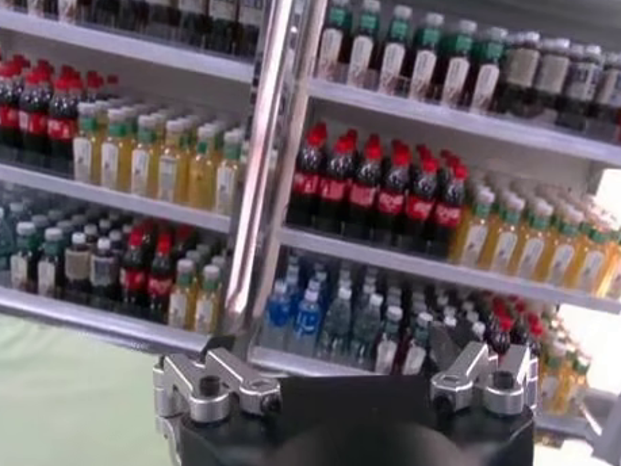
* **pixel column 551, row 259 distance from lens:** 105.9 centimetres
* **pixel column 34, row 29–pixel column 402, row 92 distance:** 86.4 centimetres
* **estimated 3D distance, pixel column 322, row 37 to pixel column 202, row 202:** 48.4 centimetres
